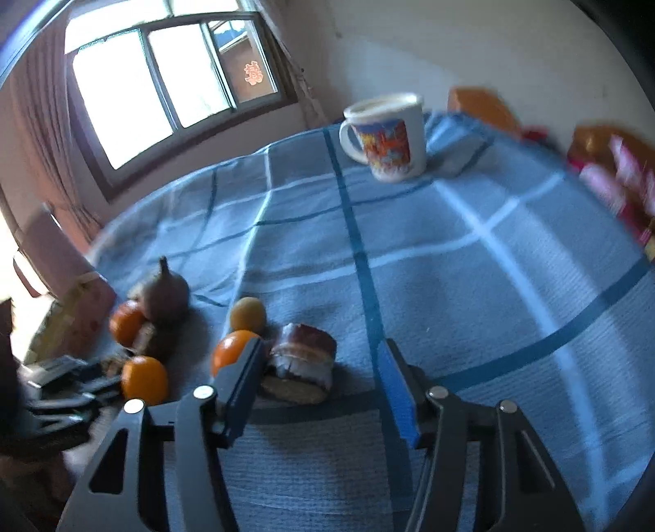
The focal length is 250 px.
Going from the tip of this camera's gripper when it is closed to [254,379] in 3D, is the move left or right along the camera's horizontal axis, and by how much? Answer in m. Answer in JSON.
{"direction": "left", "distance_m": 0.027}

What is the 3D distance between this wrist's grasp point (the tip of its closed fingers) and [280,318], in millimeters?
53

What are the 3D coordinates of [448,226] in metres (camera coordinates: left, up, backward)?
(-0.109, 0.045, -0.189)

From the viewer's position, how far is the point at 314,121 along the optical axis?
2078 millimetres

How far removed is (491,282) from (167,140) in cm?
168.3

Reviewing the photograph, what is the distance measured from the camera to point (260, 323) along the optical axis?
0.158 meters

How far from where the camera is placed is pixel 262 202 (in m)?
0.334

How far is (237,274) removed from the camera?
0.709 feet

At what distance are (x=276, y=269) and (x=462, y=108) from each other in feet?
3.896

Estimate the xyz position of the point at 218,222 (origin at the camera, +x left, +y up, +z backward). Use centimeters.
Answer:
(14.5, 8.3, -33.4)

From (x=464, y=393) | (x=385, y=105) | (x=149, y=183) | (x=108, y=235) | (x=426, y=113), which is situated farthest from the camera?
(x=149, y=183)

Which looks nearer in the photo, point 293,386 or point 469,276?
point 293,386

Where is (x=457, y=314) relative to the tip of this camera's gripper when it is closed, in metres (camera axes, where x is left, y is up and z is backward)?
(-0.081, 0.016, -0.004)

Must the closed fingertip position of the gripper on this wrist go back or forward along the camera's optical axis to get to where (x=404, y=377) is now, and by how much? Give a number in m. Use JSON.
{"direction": "back", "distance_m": 0.050}

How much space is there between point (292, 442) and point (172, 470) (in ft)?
0.279

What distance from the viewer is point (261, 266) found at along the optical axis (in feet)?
0.726

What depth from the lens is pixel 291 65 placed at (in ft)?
5.495

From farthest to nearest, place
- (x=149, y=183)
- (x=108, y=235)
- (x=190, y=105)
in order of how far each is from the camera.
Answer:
1. (x=190, y=105)
2. (x=149, y=183)
3. (x=108, y=235)

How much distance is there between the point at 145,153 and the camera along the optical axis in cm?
104.5

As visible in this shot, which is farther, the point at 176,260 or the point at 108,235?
the point at 108,235

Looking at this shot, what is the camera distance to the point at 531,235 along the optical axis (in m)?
0.125

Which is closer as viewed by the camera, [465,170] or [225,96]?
[465,170]

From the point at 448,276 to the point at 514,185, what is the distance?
109 mm

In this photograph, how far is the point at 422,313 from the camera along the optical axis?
0.142 metres

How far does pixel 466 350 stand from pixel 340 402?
7.3 cm

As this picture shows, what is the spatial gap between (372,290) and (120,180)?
1.458m

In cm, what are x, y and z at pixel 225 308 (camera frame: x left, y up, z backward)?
(7.7, -2.3, -19.5)
